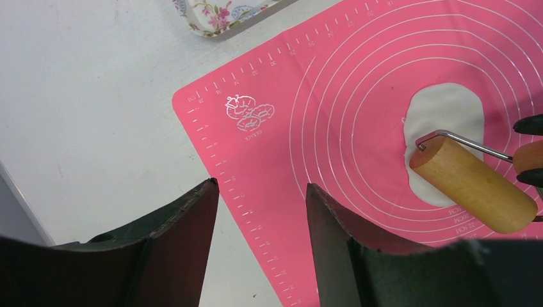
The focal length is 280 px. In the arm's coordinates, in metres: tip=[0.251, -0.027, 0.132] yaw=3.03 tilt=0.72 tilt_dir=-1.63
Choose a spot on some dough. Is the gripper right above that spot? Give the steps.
Dough: at (445, 107)
Going straight down, the gripper lands at: (270, 152)
Gap right in the picture ≈ 0.163 m
Gap up in the picture ≈ 0.046 m
Picture right, in the arm's axes = (cos(yaw), sin(yaw)) = (cos(3.03), sin(3.03)) = (-0.994, 0.111)
Picture up, in the arm's axes = (-sin(yaw), cos(yaw)) = (-0.111, -0.994)
Move = gap right * picture right + gap up * picture up = 0.163 * (-0.994, 0.111) + 0.046 * (-0.111, -0.994) = (-0.167, -0.028) m
New position = tip + move = (0.251, -0.027) + (-0.167, -0.028) = (0.084, -0.055) m
Length of the move = sqrt((-0.167)^2 + (-0.028)^2) = 0.169 m
Lined up (within 0.02 m)? 0.169 >= 0.02, so no
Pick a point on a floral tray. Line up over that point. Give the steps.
Floral tray: at (212, 16)
Going straight down, the gripper lands at: (270, 152)
Gap right in the picture ≈ -0.054 m
Gap up in the picture ≈ 0.126 m
Picture right, in the arm's axes = (cos(yaw), sin(yaw)) = (cos(3.03), sin(3.03)) = (-0.994, 0.111)
Picture up, in the arm's axes = (-sin(yaw), cos(yaw)) = (-0.111, -0.994)
Move = gap right * picture right + gap up * picture up = -0.054 * (-0.994, 0.111) + 0.126 * (-0.111, -0.994) = (0.040, -0.131) m
New position = tip + move = (0.251, -0.027) + (0.040, -0.131) = (0.291, -0.158) m
Length of the move = sqrt(0.040^2 + (-0.131)^2) = 0.137 m
Lined up already (within 0.02 m)? 0.137 >= 0.02, so no
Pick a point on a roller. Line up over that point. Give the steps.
Roller: at (444, 163)
Going straight down, the gripper lands at: (270, 152)
Gap right in the picture ≈ 0.145 m
Gap up in the picture ≈ -0.001 m
Picture right, in the arm's axes = (cos(yaw), sin(yaw)) = (cos(3.03), sin(3.03)) = (-0.994, 0.111)
Picture up, in the arm's axes = (-sin(yaw), cos(yaw)) = (-0.111, -0.994)
Move = gap right * picture right + gap up * picture up = 0.145 * (-0.994, 0.111) + (-0.001) * (-0.111, -0.994) = (-0.144, 0.017) m
New position = tip + move = (0.251, -0.027) + (-0.144, 0.017) = (0.107, -0.010) m
Length of the move = sqrt((-0.144)^2 + 0.017^2) = 0.145 m
Lined up already (within 0.02 m)? 0.145 >= 0.02, so no
